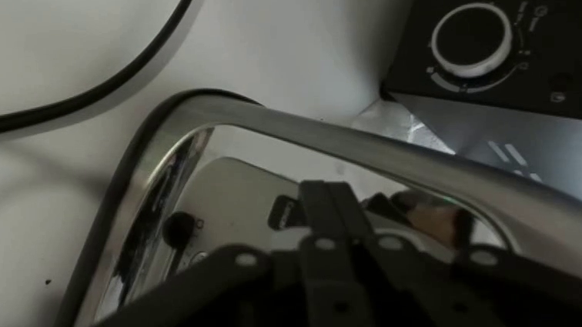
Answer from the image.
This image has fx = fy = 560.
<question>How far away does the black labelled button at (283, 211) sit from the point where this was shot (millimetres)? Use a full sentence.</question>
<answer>In this image, the depth of the black labelled button at (283, 211) is roughly 189mm.</answer>
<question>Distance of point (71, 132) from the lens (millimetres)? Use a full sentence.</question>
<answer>The camera sees point (71, 132) at a depth of 220mm.</answer>
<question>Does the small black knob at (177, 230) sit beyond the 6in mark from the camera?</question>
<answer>yep</answer>
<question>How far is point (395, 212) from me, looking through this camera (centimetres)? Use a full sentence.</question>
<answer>The estimated depth of point (395, 212) from the camera is 17.7cm.</answer>
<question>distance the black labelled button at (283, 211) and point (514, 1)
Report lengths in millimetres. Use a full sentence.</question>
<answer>The Euclidean distance from the black labelled button at (283, 211) to point (514, 1) measures 231mm.</answer>
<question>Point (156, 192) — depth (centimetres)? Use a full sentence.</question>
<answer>Point (156, 192) has a depth from the camera of 20.3cm.</answer>
